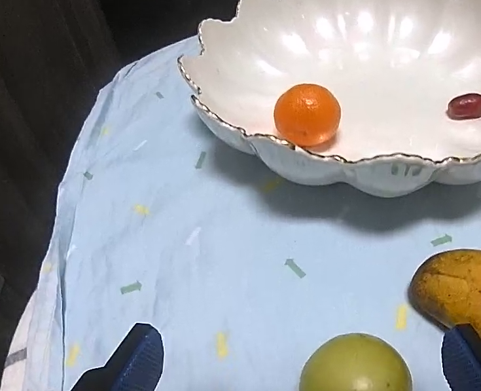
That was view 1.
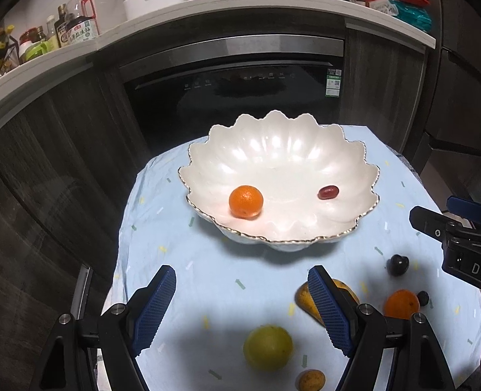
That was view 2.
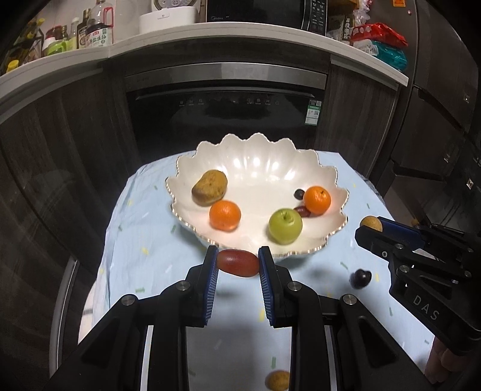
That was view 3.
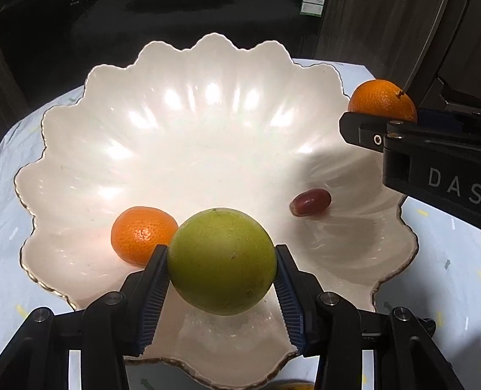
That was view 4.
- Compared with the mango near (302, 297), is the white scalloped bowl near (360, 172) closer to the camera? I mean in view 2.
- no
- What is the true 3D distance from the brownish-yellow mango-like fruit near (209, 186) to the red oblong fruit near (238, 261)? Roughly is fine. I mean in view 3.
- About 20 centimetres, straight-line.
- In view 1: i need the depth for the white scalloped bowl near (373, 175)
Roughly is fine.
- The depth is 19 centimetres.
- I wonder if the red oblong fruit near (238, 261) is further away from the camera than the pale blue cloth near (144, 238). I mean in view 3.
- no
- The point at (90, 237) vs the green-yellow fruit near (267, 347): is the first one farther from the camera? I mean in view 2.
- yes
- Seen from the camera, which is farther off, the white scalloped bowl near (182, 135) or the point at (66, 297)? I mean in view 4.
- That would be the white scalloped bowl near (182, 135).
